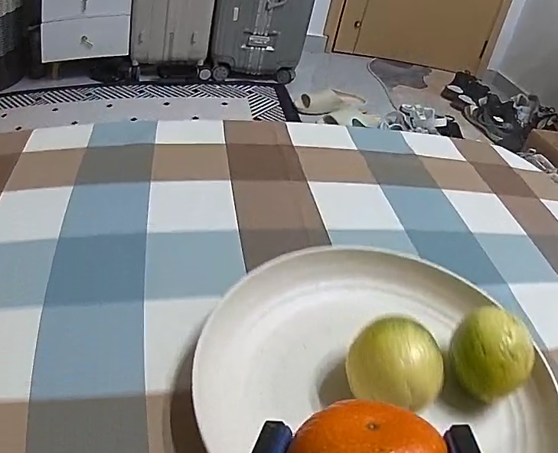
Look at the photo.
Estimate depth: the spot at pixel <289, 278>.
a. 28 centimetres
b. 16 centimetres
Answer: a.
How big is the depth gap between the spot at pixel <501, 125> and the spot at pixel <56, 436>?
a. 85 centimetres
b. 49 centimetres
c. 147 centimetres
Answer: c.
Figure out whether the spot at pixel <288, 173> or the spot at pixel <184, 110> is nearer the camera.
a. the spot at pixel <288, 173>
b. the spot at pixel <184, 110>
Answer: a.
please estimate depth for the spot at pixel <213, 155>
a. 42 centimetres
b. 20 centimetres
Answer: a.
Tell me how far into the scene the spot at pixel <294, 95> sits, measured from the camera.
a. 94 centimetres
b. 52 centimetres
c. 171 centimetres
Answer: c.
